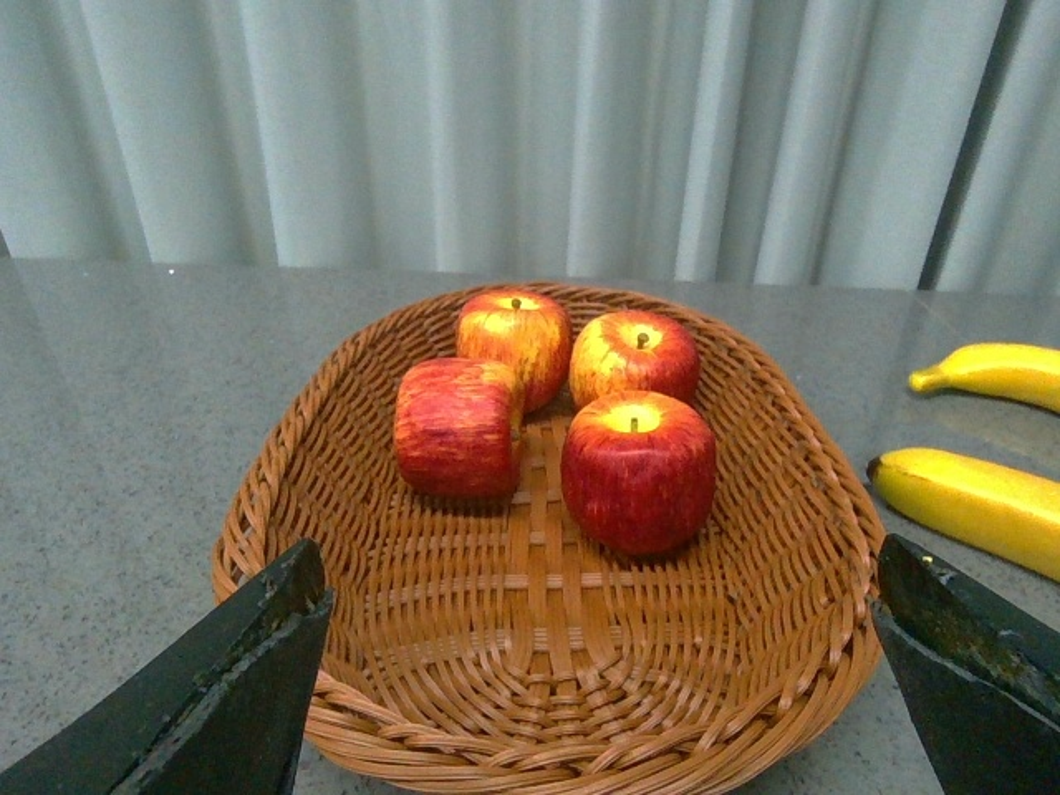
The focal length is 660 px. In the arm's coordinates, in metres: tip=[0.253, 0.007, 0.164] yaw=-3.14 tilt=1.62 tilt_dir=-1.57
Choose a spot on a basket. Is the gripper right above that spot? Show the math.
Basket: at (413, 698)
Going straight down, the gripper lands: below the picture
Offset right in the picture: about -0.047 m
Offset up in the picture: about 0.078 m
Picture right, in the arm's axes = (cos(yaw), sin(yaw)) = (cos(-3.14), sin(-3.14)) = (-1.000, -0.002)
Picture up, in the arm's axes = (-sin(yaw), cos(yaw)) = (0.002, -1.000)
Move = offset right * picture right + offset up * picture up = -0.047 * (-1.000, -0.002) + 0.078 * (0.002, -1.000) = (0.047, -0.078) m
Goal = tip + move = (0.253, 0.007) + (0.047, -0.078) = (0.300, -0.071) m
Length of the move = sqrt(0.047^2 + (-0.078)^2) = 0.091 m
Lined up (within 0.02 m)? 0.091 >= 0.02, so no
